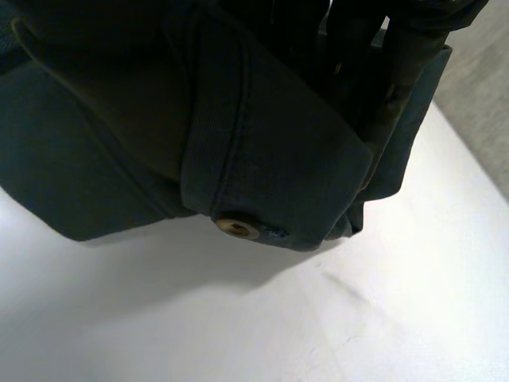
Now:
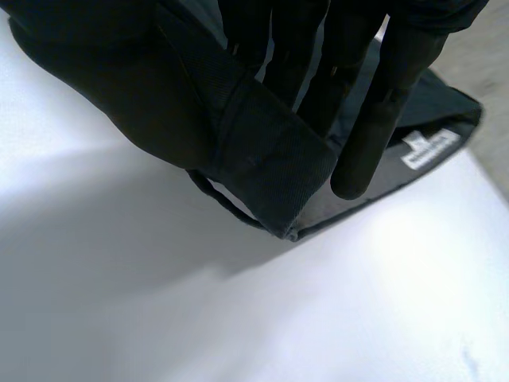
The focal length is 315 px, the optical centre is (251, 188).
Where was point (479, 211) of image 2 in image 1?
out of view
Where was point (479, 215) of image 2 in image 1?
out of view
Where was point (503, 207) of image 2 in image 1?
out of view
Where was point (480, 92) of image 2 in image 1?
out of view
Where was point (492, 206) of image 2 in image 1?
out of view
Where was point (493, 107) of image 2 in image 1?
out of view
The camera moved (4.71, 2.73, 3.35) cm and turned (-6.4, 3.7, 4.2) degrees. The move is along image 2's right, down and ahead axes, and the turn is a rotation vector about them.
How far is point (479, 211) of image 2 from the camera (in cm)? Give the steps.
In image 1: out of view, so can't triangulate
Estimated depth ≈ 44.0 cm
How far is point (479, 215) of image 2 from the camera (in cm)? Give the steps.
In image 1: out of view, so can't triangulate
Estimated depth ≈ 43.6 cm
